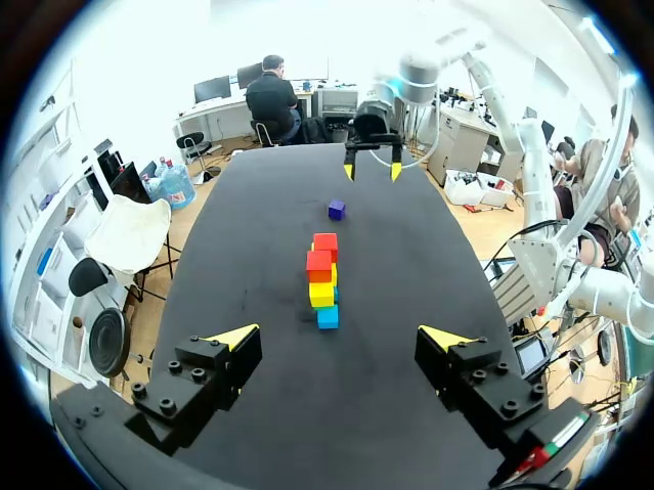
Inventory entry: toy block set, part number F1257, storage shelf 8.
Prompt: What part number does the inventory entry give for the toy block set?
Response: F1257

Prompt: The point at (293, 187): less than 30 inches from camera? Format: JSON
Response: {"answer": true}

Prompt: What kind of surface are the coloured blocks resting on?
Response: They are on a long, dark grey or black tabletop.

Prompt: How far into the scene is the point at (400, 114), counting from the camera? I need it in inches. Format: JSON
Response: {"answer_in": 94.9}

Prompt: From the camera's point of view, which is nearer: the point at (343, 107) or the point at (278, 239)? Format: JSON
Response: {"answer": "point at (278, 239)"}

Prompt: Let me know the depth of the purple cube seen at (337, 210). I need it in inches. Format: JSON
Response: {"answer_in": 18.5}

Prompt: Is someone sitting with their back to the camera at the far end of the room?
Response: Yes, a person in dark clothing is sitting there facing away.

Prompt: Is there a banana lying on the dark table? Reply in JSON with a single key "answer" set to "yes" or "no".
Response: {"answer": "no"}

